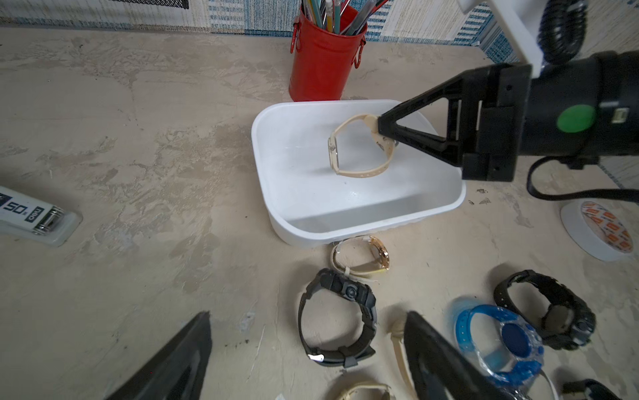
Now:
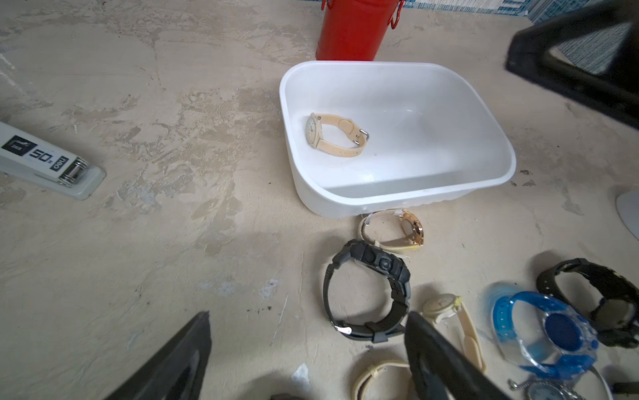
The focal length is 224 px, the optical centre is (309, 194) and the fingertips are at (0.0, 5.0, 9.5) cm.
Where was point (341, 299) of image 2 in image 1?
[316, 326]
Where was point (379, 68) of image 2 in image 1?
[345, 105]
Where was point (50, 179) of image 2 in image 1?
[24, 229]
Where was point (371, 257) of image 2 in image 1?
[339, 286]
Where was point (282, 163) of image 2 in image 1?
[257, 196]
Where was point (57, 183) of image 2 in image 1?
[32, 232]
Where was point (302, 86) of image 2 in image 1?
[272, 126]
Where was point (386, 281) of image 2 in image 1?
[357, 306]
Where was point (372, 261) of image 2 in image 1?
[339, 290]
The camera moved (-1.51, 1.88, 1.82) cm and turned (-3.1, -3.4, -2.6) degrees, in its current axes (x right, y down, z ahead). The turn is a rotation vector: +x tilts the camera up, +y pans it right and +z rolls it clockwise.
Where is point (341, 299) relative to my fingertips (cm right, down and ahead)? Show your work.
In image 1: (316, 326)
Lens distortion: small
With the camera's turn undone = (316, 326) rotated by (3.1, 3.4, 2.6) degrees = (323, 311)
Shift in x = 323 - 341 = -18 px
Pixels from centre = 323 - 309 = 14 px
Depth = (focal length * move right - pixels from centre * move ahead) / shift = (224 * (-1.51) - 14 * 1.82) / (-18) = (-338.24 - 25.48) / (-18) = -363.72 / (-18) = 20.2 cm
Right of the camera: about 3.0 cm
Down from the camera: about 8.9 cm
From the fingertips = (right, down, depth) - fingertips = (3.0, 8.9, 20.2) - (0.0, 5.0, 9.5) = (3.0, 3.9, 10.7) cm
Between the fingers? no
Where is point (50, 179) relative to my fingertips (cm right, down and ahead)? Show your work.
In image 1: (24, 229)
Lens distortion: small, but non-square pixels can throw off triangulation
Depth: about 17.9 cm
Right of the camera = (x - centre x) * depth / focal length = (50 - 309) * 17.9 / 224 = -20.7 cm
Down from the camera = (y - centre y) * depth / focal length = (179 - 194) * 17.9 / 224 = -1.2 cm
From the fingertips = (right, down, depth) - fingertips = (-20.7, -1.2, 17.9) - (0.0, 5.0, 9.5) = (-20.7, -6.2, 8.4) cm
Between the fingers? no
